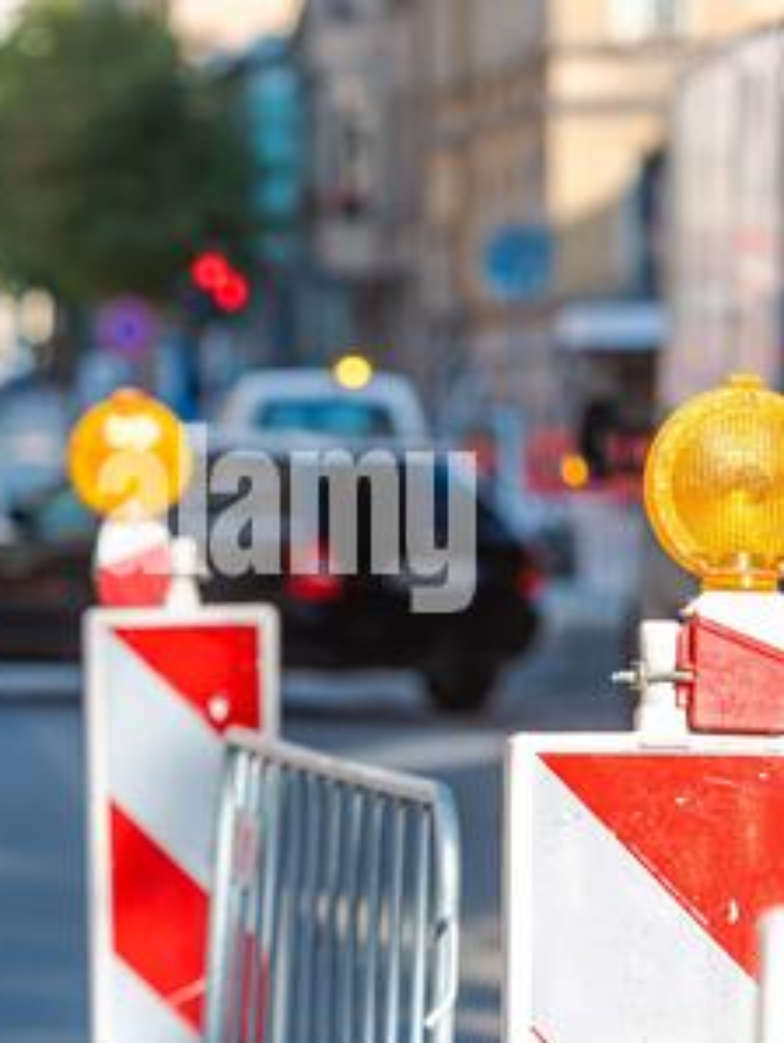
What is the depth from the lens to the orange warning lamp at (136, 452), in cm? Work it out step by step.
Edge pixels: (129, 388), (129, 514)
True size across the view ≈ 24.0 cm
Size in the image = 514 − 388 = 126 px
Focal length ≈ 6650 px
Distance = focal length × true size / size in the image = 6650 × 24.0 / 126 = 1266.7 cm
